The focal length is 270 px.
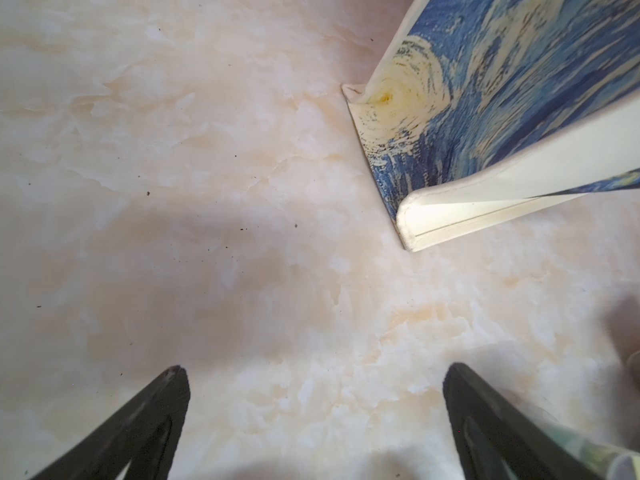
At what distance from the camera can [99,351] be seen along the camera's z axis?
0.143m

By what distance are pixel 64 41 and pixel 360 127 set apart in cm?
23.3

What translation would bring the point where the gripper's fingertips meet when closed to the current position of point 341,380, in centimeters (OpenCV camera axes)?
(1.6, 3.6, 7.7)

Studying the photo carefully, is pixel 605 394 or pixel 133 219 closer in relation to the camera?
pixel 133 219

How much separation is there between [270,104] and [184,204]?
10.6 centimetres

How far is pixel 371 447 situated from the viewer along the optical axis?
167 millimetres

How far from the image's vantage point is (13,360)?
13.3cm

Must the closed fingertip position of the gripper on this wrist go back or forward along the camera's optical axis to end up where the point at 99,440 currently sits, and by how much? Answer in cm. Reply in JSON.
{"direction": "back", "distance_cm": 3.4}

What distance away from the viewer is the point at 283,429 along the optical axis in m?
0.157

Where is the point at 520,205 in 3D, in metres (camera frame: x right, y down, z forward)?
(0.190, -0.031, 0.260)

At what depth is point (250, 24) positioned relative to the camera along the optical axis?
0.786 feet

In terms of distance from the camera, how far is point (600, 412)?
21.9cm

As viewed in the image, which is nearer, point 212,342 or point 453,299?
point 212,342

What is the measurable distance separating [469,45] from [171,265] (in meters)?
0.225

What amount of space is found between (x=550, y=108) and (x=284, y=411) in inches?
8.08

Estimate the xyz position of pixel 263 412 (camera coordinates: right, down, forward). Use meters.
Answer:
(-0.033, 0.093, 0.157)

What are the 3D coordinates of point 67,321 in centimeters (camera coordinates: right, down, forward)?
(-13.7, 4.1, 14.3)

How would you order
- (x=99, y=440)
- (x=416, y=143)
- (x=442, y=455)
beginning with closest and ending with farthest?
1. (x=99, y=440)
2. (x=442, y=455)
3. (x=416, y=143)

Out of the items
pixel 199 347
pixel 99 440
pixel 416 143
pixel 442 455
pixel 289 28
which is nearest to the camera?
pixel 99 440

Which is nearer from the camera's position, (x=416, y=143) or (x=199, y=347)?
(x=199, y=347)

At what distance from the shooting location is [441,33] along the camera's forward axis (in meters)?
0.168

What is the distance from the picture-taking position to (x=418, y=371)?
0.189 meters

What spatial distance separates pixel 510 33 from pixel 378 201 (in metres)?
0.121

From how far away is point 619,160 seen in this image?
0.399 feet

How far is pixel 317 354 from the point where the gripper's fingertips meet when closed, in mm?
80

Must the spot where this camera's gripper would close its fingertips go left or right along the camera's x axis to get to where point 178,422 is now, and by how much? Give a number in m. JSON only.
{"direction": "left", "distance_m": 0.046}

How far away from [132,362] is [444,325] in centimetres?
20.4
